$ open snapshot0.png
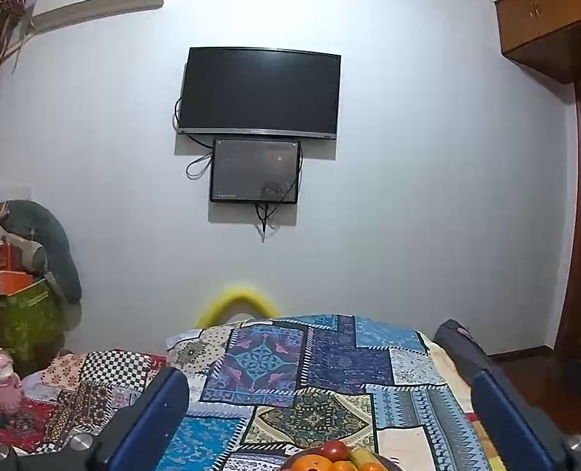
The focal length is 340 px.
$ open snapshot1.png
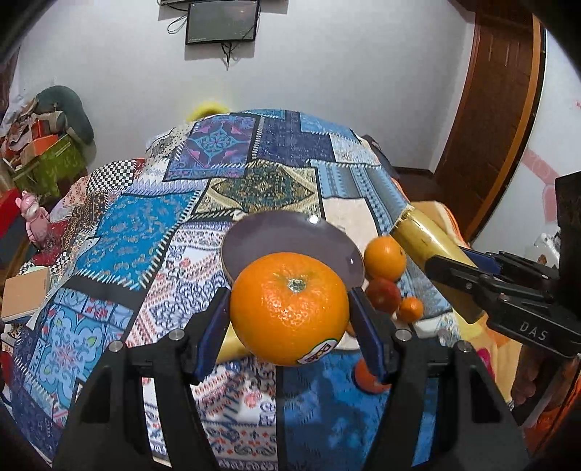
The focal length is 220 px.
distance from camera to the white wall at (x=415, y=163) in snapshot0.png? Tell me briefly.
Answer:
1.67 metres or so.
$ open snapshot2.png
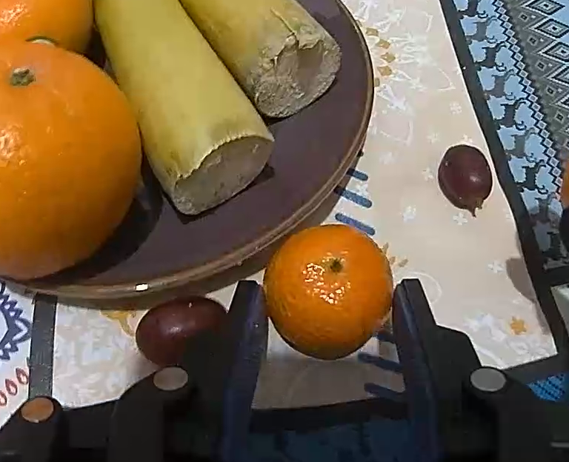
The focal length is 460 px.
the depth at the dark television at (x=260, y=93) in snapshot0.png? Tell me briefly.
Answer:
Close to 1.49 metres.
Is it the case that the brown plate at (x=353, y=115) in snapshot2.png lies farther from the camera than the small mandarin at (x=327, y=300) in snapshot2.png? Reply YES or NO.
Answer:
YES
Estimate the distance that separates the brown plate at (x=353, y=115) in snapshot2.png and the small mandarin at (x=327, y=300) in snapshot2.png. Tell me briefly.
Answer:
roughly 0.07 metres
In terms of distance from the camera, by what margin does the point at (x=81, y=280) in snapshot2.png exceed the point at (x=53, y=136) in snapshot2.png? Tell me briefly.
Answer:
Something like 0.02 metres.
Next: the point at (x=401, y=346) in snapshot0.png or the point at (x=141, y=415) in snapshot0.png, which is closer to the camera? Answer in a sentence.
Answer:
I'd say the point at (x=141, y=415) in snapshot0.png.
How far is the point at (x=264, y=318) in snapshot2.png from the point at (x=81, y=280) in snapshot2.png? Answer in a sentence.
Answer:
It's about 0.05 metres.
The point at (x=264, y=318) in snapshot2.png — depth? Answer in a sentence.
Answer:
It's 0.12 metres away.
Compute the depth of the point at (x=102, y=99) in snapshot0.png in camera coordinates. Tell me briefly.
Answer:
Looks like 1.47 metres.
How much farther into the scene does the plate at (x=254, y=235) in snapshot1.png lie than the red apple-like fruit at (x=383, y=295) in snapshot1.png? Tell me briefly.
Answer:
Just about 0.08 metres.
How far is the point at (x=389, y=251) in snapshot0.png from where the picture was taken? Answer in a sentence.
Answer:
The point at (x=389, y=251) in snapshot0.png sits about 1.70 metres away.
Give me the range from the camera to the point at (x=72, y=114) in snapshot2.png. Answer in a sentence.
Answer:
Its depth is about 0.10 metres.
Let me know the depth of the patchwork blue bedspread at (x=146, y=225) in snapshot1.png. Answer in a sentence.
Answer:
Its depth is about 0.33 metres.
